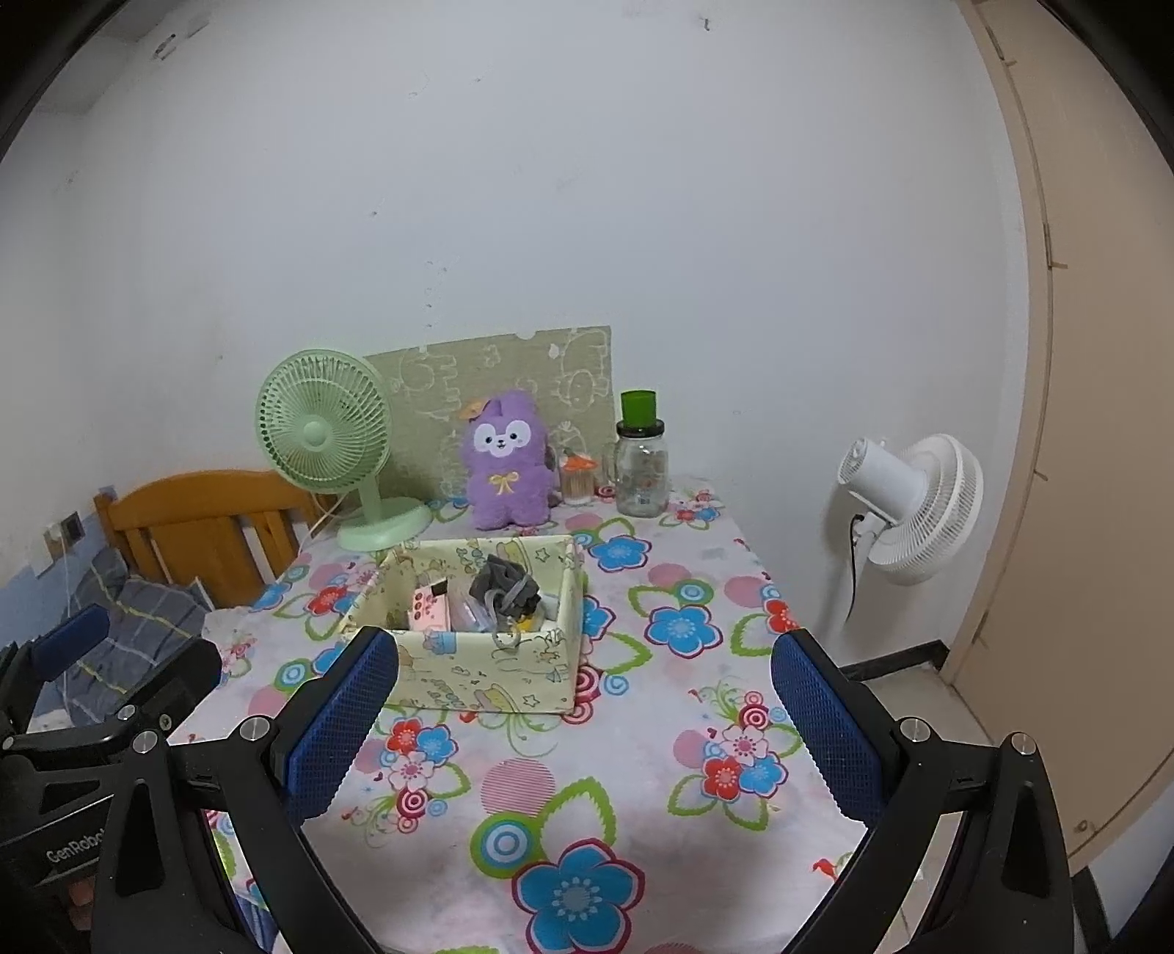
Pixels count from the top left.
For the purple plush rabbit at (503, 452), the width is 124 mm.
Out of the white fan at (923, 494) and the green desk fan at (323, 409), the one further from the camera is the white fan.
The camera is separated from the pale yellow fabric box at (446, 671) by 335 mm.
